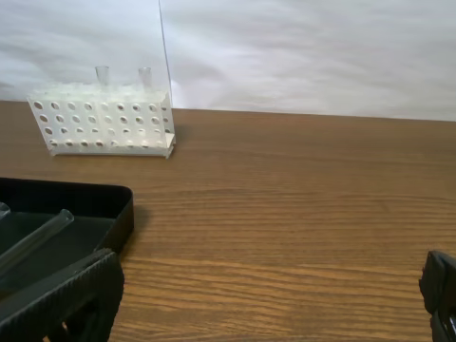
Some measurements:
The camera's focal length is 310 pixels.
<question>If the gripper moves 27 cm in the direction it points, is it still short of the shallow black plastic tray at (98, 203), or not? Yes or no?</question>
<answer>No.</answer>
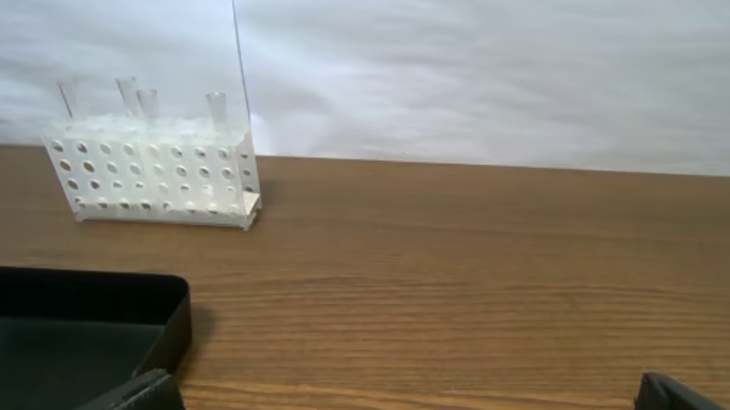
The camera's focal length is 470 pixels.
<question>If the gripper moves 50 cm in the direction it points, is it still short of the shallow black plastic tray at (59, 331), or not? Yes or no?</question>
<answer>No.</answer>
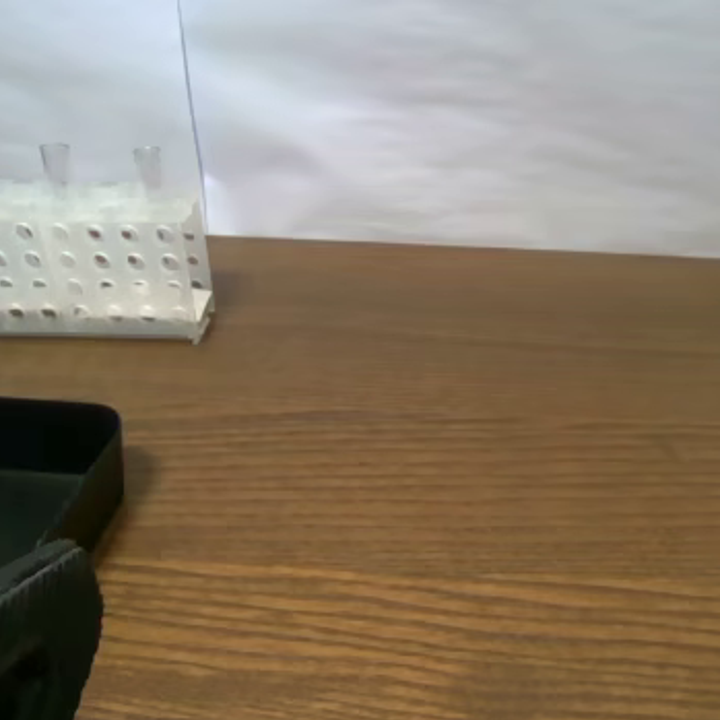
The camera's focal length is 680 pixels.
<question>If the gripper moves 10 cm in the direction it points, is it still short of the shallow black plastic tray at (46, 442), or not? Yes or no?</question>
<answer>Yes.</answer>
